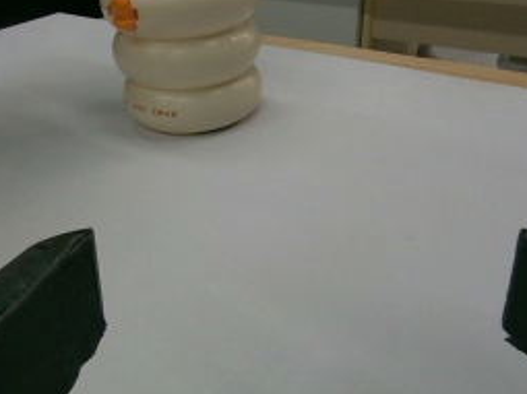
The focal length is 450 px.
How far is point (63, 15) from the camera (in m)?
0.63
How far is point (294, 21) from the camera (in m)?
1.56
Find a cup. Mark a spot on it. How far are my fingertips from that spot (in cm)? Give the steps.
Where the fingertips would meet: pixel (297, 244), depth ≈ 11.2 cm
Cup: pixel (182, 50), depth ≈ 27.8 cm
Ahead = object depth - fingertip depth = 27.8 - 11.2 = 16.6 cm
Right of the fingertips ≈ -5.8 cm
Down from the fingertips ≈ -11.1 cm
Distance = sqrt(ahead^2 + right^2 + down^2) = sqrt(16.6^2 + (-5.8)^2 + (-11.1)^2) = 20.8 cm
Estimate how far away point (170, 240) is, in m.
0.23
